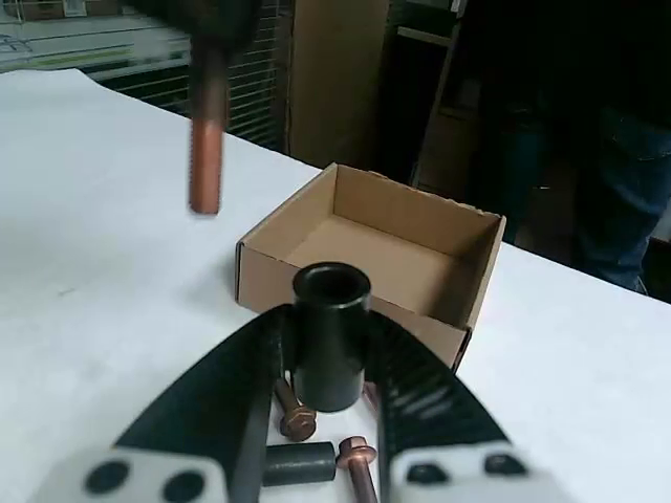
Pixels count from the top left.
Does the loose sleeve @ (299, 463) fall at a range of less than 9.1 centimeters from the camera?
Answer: no
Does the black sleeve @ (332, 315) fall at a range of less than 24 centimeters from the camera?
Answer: yes
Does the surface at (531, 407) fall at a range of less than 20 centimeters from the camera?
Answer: no
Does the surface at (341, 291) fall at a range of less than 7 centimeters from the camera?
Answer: no
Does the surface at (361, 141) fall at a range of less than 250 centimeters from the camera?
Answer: yes
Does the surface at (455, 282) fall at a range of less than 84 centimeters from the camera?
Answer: yes
